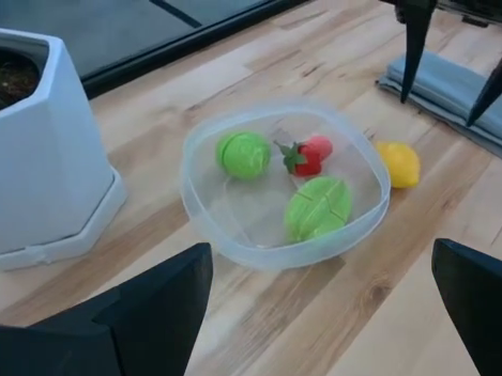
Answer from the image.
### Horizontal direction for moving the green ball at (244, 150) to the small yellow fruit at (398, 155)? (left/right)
right

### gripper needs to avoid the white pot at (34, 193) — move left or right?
right

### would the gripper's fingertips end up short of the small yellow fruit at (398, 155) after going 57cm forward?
nope

